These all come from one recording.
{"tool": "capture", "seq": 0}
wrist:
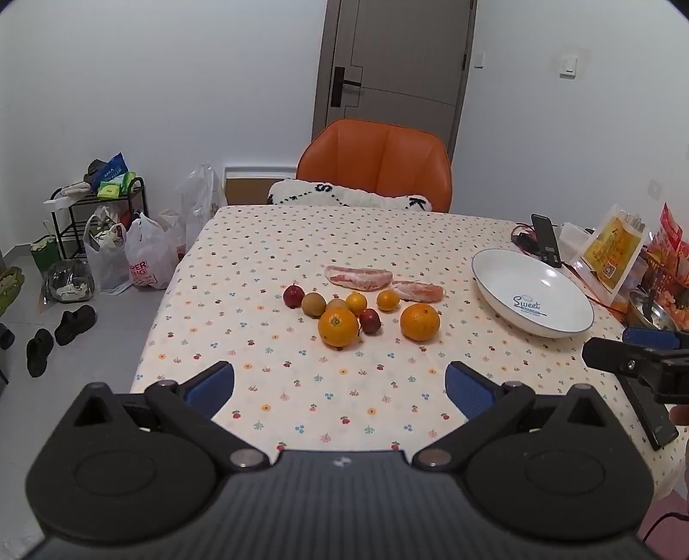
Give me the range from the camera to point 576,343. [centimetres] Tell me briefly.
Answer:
35.5cm or so.
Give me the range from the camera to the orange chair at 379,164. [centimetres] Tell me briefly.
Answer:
Approximately 95.5cm.
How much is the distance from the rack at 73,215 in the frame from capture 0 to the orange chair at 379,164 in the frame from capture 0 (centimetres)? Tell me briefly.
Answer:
Straight line: 191.8cm.
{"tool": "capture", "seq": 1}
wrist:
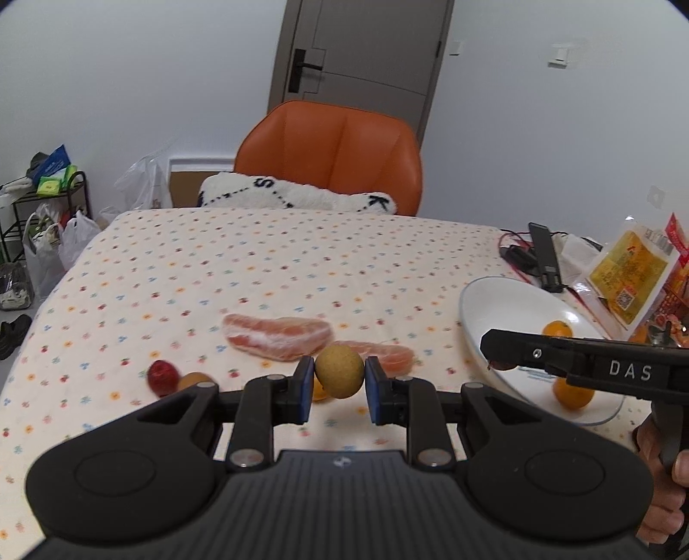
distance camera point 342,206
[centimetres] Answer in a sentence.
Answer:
That's 72.1cm.
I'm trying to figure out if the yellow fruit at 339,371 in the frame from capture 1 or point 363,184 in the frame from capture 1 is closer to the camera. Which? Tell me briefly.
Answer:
The yellow fruit at 339,371 in the frame from capture 1.
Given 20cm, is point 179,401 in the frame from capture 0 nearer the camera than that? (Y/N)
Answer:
Y
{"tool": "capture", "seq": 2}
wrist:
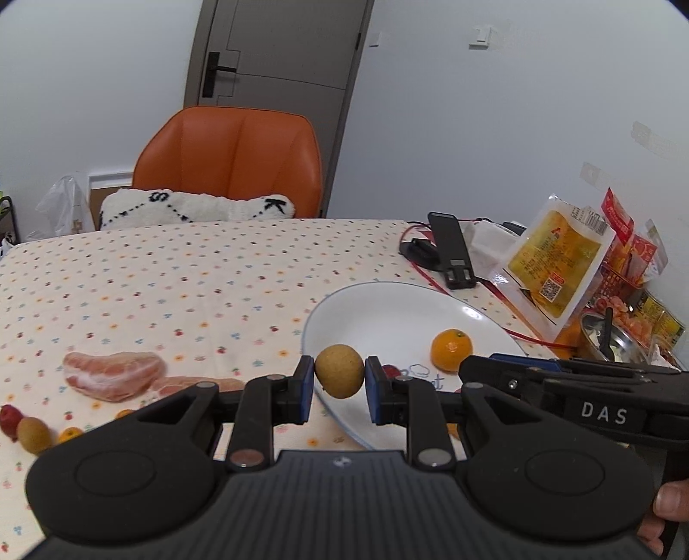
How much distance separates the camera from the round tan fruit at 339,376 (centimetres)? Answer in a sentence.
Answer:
Its depth is about 14.7cm.
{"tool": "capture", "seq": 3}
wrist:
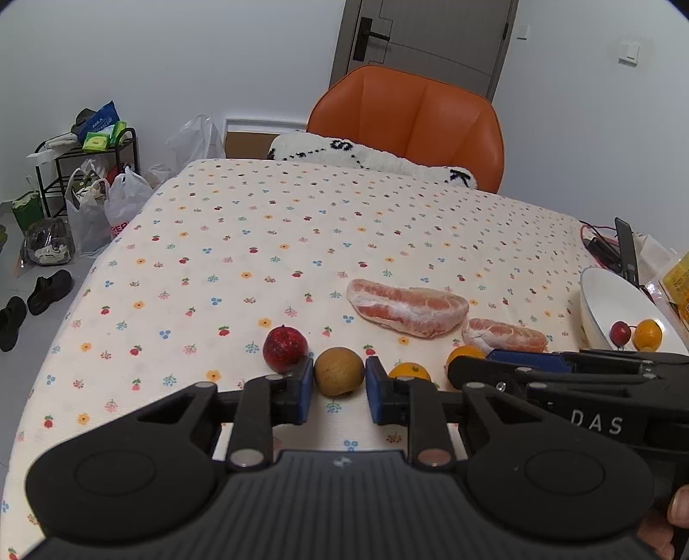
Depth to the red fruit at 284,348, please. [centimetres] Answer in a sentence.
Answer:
I'd estimate 16.0cm.
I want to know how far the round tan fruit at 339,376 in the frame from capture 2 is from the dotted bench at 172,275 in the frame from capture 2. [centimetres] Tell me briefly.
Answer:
Roughly 25.7cm in a straight line.
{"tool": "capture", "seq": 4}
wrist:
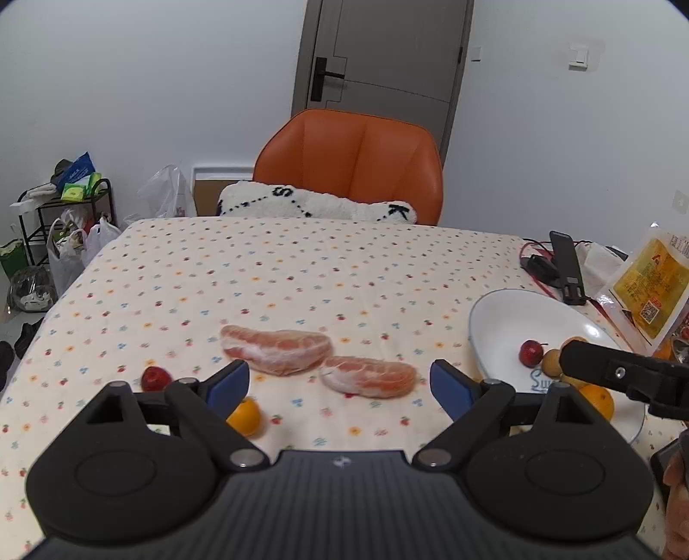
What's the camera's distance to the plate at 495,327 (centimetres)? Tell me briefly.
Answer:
Around 28.0cm.
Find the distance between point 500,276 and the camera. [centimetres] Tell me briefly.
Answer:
Somewhere near 41.7cm.
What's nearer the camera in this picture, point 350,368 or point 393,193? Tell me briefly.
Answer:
Point 350,368, it seems.
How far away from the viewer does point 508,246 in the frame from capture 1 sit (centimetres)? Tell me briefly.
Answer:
Maybe 54.4cm.
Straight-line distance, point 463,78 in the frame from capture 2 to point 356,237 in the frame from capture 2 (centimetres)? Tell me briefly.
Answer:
Just about 91.1cm.
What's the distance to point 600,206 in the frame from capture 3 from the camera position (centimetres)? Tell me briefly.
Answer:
Somewhere near 84.5cm.
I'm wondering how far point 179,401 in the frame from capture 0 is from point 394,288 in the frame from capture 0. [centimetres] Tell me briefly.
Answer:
Around 33.8cm, point to point.
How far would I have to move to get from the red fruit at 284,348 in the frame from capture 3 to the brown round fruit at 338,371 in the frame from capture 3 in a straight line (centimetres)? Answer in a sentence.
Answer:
That's roughly 3.0cm.
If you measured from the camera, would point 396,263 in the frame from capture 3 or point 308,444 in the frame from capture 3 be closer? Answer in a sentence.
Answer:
The nearer one is point 308,444 in the frame from capture 3.
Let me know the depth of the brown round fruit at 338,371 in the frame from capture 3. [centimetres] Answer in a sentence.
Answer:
That's 15.2cm.
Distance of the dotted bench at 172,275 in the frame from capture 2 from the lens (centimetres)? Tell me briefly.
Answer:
31.7cm, roughly.
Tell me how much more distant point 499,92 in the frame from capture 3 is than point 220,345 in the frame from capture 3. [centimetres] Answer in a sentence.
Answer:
My estimate is 116.0cm.
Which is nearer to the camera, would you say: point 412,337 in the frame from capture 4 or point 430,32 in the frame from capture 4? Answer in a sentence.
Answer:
It's point 412,337 in the frame from capture 4.
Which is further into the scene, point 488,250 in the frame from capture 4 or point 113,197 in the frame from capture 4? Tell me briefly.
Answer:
Probably point 113,197 in the frame from capture 4.
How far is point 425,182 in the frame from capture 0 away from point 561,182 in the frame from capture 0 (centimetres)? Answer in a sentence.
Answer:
The distance is about 66.3cm.
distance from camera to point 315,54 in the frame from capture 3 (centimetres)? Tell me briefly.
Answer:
About 122.1cm from the camera.
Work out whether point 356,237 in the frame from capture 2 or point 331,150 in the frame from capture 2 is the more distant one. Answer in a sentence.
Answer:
Point 331,150 in the frame from capture 2 lies farther out.
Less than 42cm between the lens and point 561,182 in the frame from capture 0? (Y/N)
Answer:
N
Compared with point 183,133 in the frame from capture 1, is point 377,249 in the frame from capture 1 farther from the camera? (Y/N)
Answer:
N
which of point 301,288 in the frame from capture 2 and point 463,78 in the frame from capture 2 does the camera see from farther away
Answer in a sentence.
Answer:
Point 463,78 in the frame from capture 2 is further.
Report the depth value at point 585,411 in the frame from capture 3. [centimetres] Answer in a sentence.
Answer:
The depth is 7.8cm.
